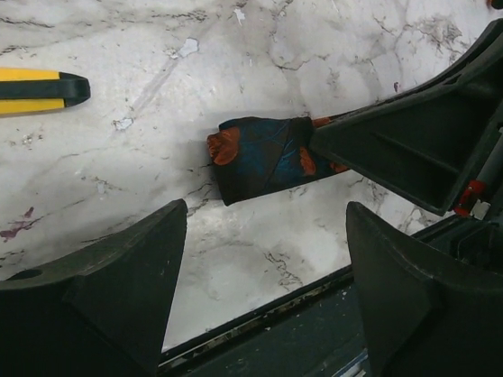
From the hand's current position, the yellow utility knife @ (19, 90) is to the left.
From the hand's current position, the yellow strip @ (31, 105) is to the left.
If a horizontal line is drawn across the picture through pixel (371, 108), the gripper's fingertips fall below it.
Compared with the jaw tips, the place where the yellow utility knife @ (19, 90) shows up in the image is higher.
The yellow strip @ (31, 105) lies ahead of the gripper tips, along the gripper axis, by 2.1cm.
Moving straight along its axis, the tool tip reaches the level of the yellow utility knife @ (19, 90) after 2.1cm.
